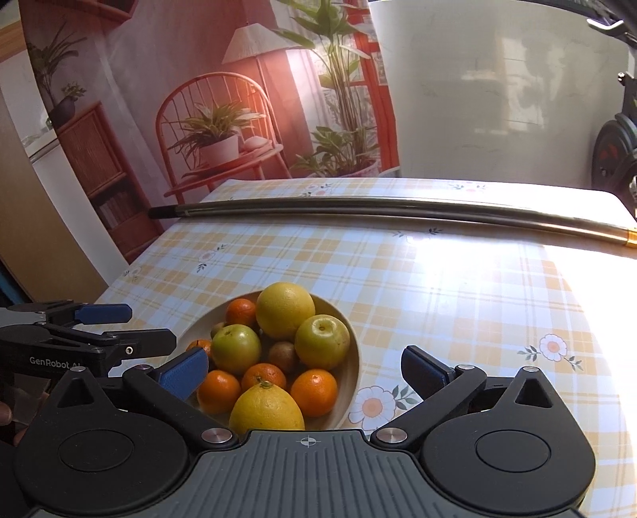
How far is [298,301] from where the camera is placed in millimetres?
265

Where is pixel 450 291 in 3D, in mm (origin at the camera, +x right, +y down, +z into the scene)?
(152, 13, 286)

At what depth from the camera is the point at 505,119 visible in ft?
3.238

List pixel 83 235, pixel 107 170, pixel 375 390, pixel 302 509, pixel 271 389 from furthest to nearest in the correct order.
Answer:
pixel 83 235, pixel 107 170, pixel 375 390, pixel 271 389, pixel 302 509

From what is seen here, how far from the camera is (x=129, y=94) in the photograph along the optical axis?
0.717 meters

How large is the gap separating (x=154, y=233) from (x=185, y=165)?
28.7cm

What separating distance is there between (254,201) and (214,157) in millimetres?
577

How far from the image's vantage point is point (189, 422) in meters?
0.060

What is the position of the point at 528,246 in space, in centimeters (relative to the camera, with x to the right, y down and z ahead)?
(27.9, -3.9, 29.3)

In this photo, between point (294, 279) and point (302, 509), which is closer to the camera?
point (302, 509)

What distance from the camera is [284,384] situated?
0.765ft

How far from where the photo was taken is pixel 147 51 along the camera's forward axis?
65.5 centimetres

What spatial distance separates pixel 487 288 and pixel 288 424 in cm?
24.2

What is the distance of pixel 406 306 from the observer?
29.0cm

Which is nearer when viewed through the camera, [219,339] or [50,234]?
[219,339]

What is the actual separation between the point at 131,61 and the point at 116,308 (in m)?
0.932

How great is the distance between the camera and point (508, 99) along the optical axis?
0.912m

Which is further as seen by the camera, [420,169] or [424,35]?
[420,169]

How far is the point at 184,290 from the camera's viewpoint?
0.412 metres

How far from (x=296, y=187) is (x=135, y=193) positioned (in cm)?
69.5

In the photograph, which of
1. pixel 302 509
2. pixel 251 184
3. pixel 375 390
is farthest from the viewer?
pixel 251 184

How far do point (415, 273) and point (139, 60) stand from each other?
1027 mm

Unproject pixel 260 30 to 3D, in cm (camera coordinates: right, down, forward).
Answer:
(-14.9, -83.3, 73.7)
